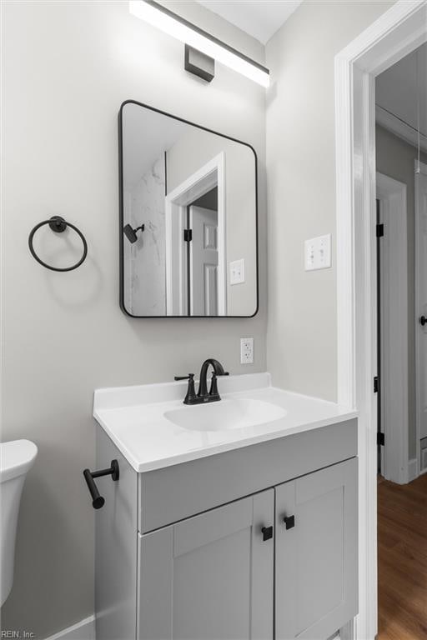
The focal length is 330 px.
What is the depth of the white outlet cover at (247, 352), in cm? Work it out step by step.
Edges: (246, 337), (246, 364)
Actual size ≈ 12.2 cm
Apparent size = 364 - 337 = 27 px
Distance from the camera = focal length · actual size / apparent size = 330 · 12.2 / 27 = 149.1 cm
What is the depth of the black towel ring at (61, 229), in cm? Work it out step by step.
Edges: (27, 244), (87, 244)
Actual size ≈ 19.7 cm
Apparent size = 87 - 27 = 60 px
Distance from the camera = focal length · actual size / apparent size = 330 · 19.7 / 60 = 108.3 cm
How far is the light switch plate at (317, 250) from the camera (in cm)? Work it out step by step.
Edges: (318, 236), (318, 270)
Actual size ≈ 13.4 cm
Apparent size = 270 - 236 = 34 px
Distance from the camera = focal length · actual size / apparent size = 330 · 13.4 / 34 = 130.1 cm
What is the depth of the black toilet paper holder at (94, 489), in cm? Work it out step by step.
Edges: (86, 468), (99, 509)
Actual size ≈ 11.4 cm
Apparent size = √((99 - 86)² + (509 - 468)²) = 43 px
Distance from the camera = focal length · actual size / apparent size = 330 · 11.4 / 43 = 87.5 cm
